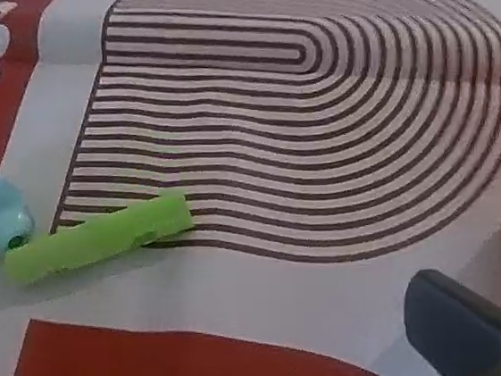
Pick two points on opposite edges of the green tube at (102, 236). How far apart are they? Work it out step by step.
True span ≈ 8.2 cm
Endpoints: (6, 270), (189, 207)
Span in pixels = √((189 - 6)² + (270 - 207)²) = 194 px
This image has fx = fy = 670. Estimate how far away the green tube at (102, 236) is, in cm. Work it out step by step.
Depth = focal length × true span / span in pixels = 670 × 8.2 / 194 = 28.3 cm
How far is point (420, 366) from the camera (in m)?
0.239
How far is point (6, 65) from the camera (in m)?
0.358
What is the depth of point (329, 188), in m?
0.294
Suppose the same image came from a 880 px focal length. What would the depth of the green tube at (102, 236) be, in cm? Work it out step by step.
Depth = focal length × true span / span in pixels = 880 × 8.2 / 194 = 37.2 cm
